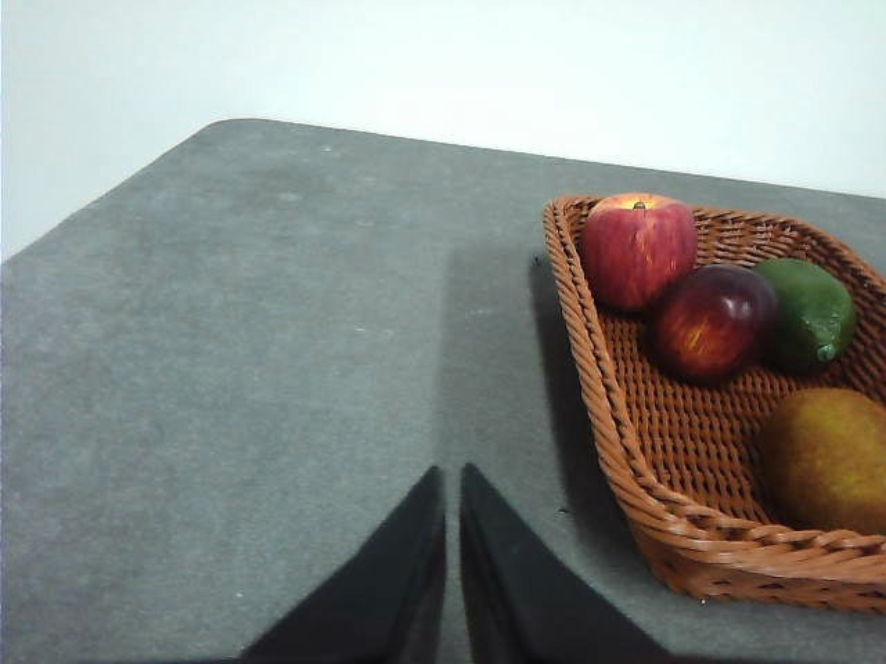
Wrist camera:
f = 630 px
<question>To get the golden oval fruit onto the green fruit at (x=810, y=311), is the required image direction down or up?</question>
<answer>Up.</answer>
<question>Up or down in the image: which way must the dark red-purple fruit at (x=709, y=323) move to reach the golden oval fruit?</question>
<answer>Down.</answer>
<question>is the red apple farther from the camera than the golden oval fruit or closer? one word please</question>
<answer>Farther.</answer>
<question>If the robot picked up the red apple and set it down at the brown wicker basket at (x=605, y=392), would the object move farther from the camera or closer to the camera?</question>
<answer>Closer.</answer>
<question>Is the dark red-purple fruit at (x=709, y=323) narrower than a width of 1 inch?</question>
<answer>No.</answer>
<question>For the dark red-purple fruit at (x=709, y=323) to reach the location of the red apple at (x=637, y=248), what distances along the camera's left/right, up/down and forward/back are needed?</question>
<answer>Left 0.9 inches, up 1.7 inches, forward 1.7 inches.</answer>
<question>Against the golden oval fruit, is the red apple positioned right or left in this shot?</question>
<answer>Left.</answer>
